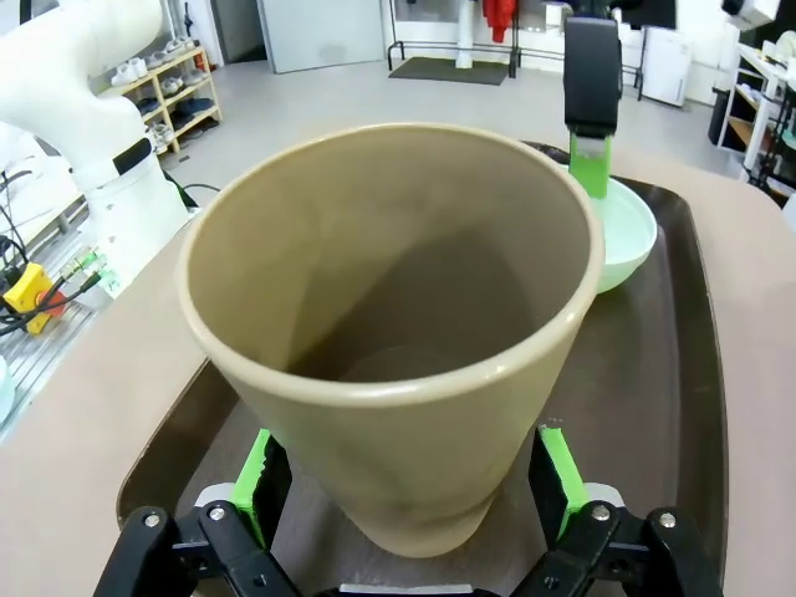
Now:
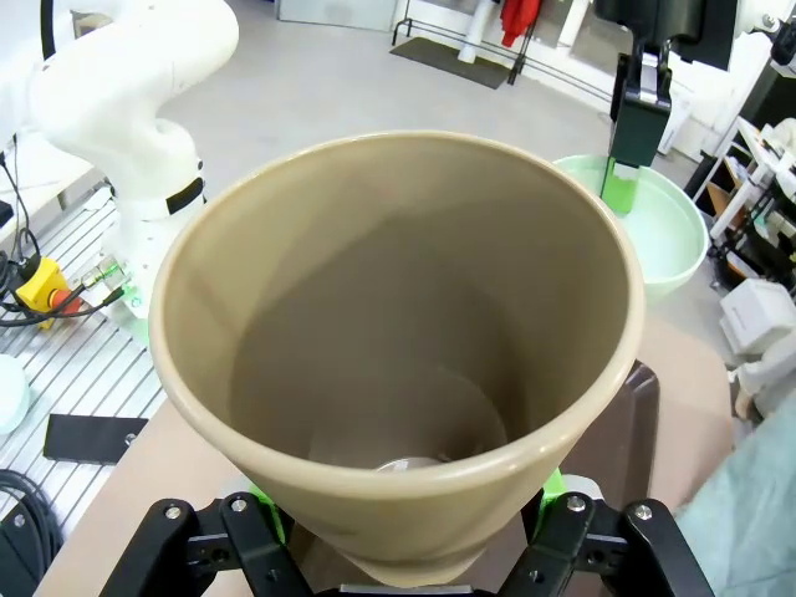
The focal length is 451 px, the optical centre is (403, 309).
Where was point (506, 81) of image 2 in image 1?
[508, 76]
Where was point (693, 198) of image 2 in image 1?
[718, 140]
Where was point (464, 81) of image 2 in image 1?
[466, 85]
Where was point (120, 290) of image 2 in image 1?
[96, 275]
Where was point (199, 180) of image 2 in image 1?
[145, 141]
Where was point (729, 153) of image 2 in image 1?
[739, 81]
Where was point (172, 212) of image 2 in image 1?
[121, 172]
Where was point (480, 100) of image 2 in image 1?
[484, 99]
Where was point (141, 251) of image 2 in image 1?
[104, 223]
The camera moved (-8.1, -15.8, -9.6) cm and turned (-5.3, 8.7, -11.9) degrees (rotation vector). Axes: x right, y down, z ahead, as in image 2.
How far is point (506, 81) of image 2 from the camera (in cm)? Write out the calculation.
In image 1: (508, 76)
Lens distortion: too large to triangulate
Estimated depth ~ 317.3 cm
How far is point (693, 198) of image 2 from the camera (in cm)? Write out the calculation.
In image 1: (718, 140)
Lens distortion: too large to triangulate
Estimated depth ~ 257.0 cm
